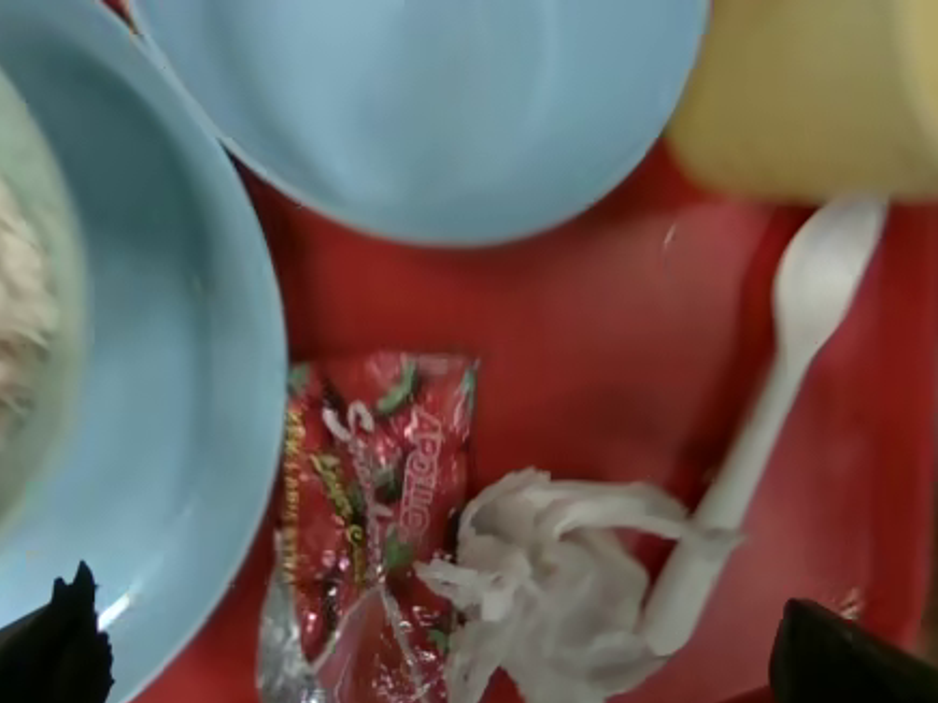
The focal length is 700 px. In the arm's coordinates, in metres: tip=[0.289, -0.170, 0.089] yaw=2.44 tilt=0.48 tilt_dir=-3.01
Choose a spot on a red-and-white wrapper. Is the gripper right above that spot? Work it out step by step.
Red-and-white wrapper: pixel (377, 564)
Spot straight below the gripper: (324, 491)
Gap right in the picture ≈ 0.015 m
Gap up in the picture ≈ -0.021 m
Picture right, in the arm's axes = (cos(yaw), sin(yaw)) = (cos(2.44), sin(2.44)) = (-0.764, 0.645)
Picture up, in the arm's axes = (-sin(yaw), cos(yaw)) = (-0.645, -0.764)
Move = gap right * picture right + gap up * picture up = 0.015 * (-0.764, 0.645) + (-0.021) * (-0.645, -0.764) = (0.002, 0.026) m
Target = tip + move = (0.289, -0.170) + (0.002, 0.026) = (0.291, -0.144) m
Distance to move = sqrt(0.002^2 + 0.026^2) = 0.026 m
Lined up (within 0.02 m)? 0.026 >= 0.02, so no
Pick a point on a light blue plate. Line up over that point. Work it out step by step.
Light blue plate: pixel (192, 431)
Spot straight below the gripper: (324, 491)
Gap right in the picture ≈ -0.030 m
Gap up in the picture ≈ 0.015 m
Picture right, in the arm's axes = (cos(yaw), sin(yaw)) = (cos(2.44), sin(2.44)) = (-0.764, 0.645)
Picture up, in the arm's axes = (-sin(yaw), cos(yaw)) = (-0.645, -0.764)
Move = gap right * picture right + gap up * picture up = -0.030 * (-0.764, 0.645) + 0.015 * (-0.645, -0.764) = (0.013, -0.031) m
Target = tip + move = (0.289, -0.170) + (0.013, -0.031) = (0.302, -0.201) m
Distance to move = sqrt(0.013^2 + (-0.031)^2) = 0.034 m
Already lined up (within 0.02 m)? 0.034 >= 0.02, so no
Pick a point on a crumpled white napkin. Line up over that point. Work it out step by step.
Crumpled white napkin: pixel (558, 585)
Spot straight below the gripper: (324, 491)
Gap right in the picture ≈ 0.068 m
Gap up in the picture ≈ -0.033 m
Picture right, in the arm's axes = (cos(yaw), sin(yaw)) = (cos(2.44), sin(2.44)) = (-0.764, 0.645)
Picture up, in the arm's axes = (-sin(yaw), cos(yaw)) = (-0.645, -0.764)
Move = gap right * picture right + gap up * picture up = 0.068 * (-0.764, 0.645) + (-0.033) * (-0.645, -0.764) = (-0.031, 0.069) m
Target = tip + move = (0.289, -0.170) + (-0.031, 0.069) = (0.258, -0.101) m
Distance to move = sqrt((-0.031)^2 + 0.069^2) = 0.076 m
Already lined up (within 0.02 m)? 0.076 >= 0.02, so no
